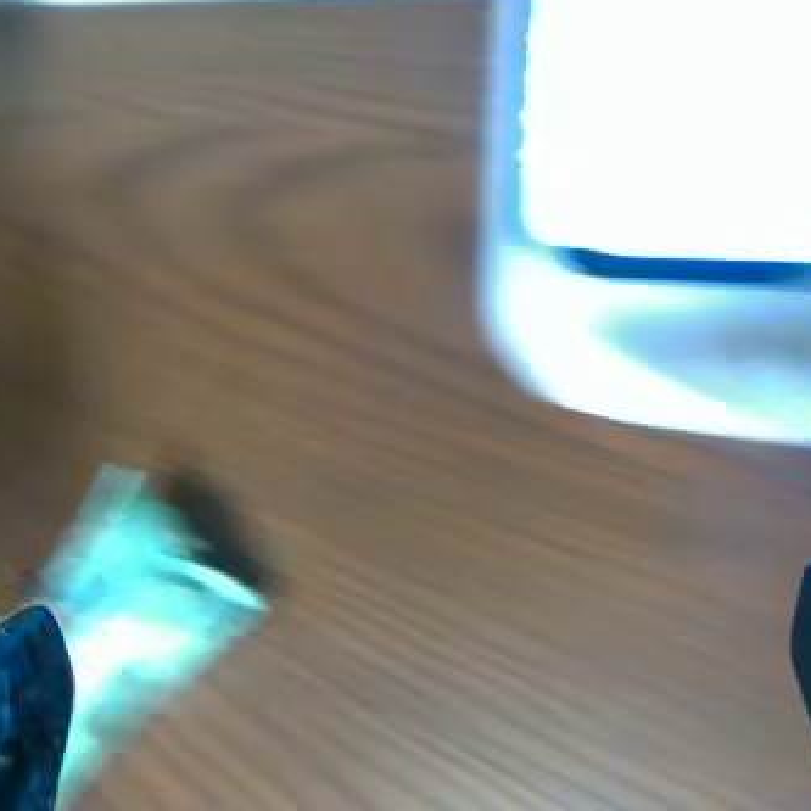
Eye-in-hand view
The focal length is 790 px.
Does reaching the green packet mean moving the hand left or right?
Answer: left
